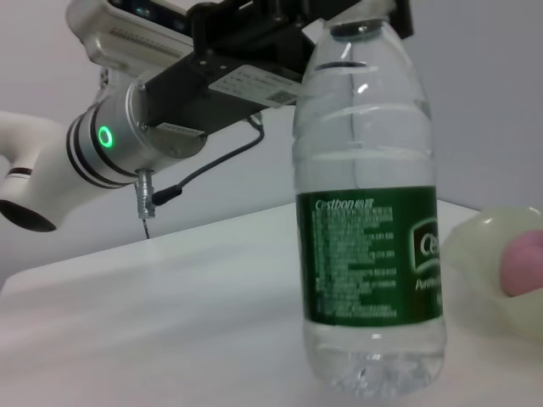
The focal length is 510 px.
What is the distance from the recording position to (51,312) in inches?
22.19

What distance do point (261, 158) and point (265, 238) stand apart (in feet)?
0.545

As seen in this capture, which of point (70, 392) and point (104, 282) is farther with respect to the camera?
point (104, 282)

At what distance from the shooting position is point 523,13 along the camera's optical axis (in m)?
0.519

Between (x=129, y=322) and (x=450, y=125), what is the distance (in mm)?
460

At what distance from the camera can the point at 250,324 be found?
0.468 meters

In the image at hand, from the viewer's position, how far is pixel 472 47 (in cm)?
60.0

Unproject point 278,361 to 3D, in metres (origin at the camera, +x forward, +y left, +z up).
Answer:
(0.403, -0.001, -0.123)

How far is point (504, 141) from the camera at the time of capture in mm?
590

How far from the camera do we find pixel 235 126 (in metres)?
0.786

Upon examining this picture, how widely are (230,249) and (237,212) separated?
15.6 centimetres

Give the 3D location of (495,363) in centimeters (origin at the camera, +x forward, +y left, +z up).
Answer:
(36.0, -15.2, -11.0)

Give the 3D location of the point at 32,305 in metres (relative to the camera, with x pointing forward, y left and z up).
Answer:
(0.591, 0.279, -0.115)

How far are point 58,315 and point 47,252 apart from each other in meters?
0.216

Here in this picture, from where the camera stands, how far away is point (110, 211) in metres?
0.761

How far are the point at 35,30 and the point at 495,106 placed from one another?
574 mm

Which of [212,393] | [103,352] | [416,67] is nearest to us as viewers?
[212,393]

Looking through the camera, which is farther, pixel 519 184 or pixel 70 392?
pixel 519 184

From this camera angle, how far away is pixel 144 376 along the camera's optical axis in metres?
0.411

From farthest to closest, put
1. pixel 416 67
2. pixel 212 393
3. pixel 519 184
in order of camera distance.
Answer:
pixel 416 67 → pixel 519 184 → pixel 212 393

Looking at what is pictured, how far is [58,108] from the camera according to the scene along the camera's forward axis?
69.7 cm

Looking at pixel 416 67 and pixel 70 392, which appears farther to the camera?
pixel 416 67

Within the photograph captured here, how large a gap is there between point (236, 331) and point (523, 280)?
0.242 metres
